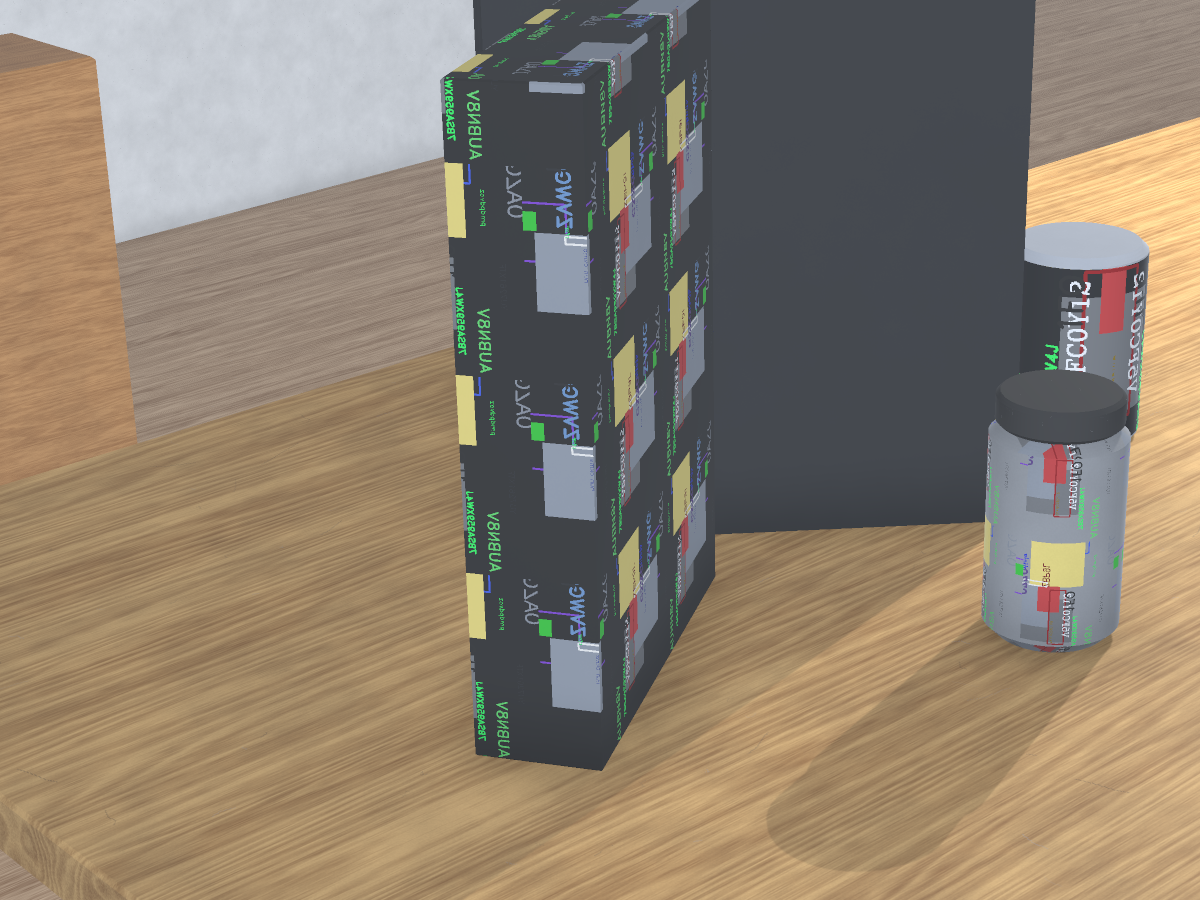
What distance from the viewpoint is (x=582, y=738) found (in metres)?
0.966

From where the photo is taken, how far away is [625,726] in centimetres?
99.9

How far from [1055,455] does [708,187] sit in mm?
196

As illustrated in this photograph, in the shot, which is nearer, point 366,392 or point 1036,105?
point 366,392

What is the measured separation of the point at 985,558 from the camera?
106.4 cm

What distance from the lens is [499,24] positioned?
108.2 centimetres

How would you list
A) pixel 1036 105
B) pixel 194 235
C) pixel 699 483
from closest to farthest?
pixel 699 483, pixel 194 235, pixel 1036 105

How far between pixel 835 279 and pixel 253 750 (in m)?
0.364

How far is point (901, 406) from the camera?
1.165 metres

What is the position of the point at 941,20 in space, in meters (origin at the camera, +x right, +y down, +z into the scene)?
(0.159, -0.200, 1.092)

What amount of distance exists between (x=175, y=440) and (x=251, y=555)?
6.71 inches

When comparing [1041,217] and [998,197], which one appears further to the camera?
[1041,217]

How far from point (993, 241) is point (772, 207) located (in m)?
0.109

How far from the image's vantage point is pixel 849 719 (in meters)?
1.005

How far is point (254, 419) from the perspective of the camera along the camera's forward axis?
1350mm

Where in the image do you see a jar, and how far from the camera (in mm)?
[1055, 510], 1025 mm

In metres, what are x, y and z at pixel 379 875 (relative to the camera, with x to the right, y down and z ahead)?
(-0.085, 0.163, 0.901)

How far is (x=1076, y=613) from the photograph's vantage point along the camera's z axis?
1044mm
